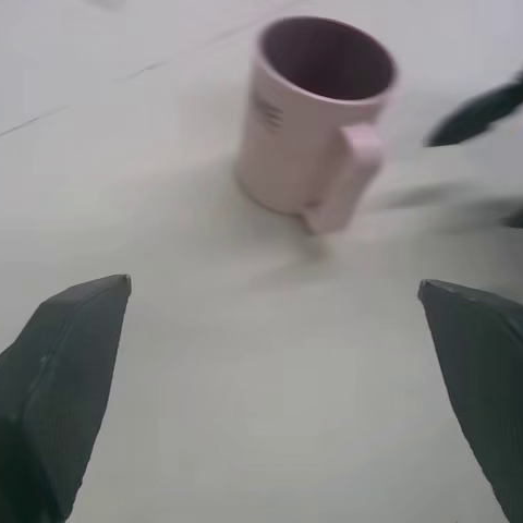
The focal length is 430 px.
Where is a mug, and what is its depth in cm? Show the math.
Position in the image: (308, 121)
Edges: (247, 113), (377, 135)
Size in the image = sqrt((377 - 247)^2 + (135 - 113)^2) = 132 px
Actual size ≈ 7.3 cm
Depth = focal length * actual size / size in the image = 430 * 7.3 / 132 = 23.8 cm
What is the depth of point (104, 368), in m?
0.08
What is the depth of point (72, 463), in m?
0.07
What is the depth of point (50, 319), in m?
0.07
